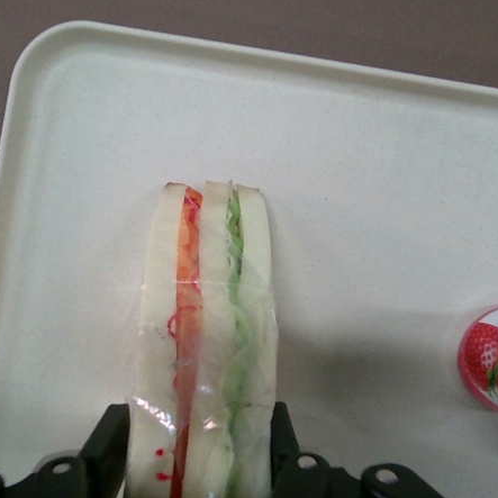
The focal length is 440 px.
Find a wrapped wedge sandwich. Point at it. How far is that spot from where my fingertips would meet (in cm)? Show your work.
Where the fingertips would meet: pixel (192, 403), depth ≈ 16.3 cm
Wrapped wedge sandwich: pixel (207, 359), depth ≈ 13.7 cm
Forward = object depth - fingertip depth = 13.7 - 16.3 = -2.6 cm
Right of the fingertips ≈ 0.7 cm
Down from the fingertips ≈ -2.3 cm
Straight-line distance = sqrt(forward^2 + right^2 + down^2) = sqrt((-2.6)^2 + 0.7^2 + (-2.3)^2) = 3.5 cm
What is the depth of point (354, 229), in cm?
20.8
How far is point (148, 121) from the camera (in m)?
0.213
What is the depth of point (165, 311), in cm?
14.5
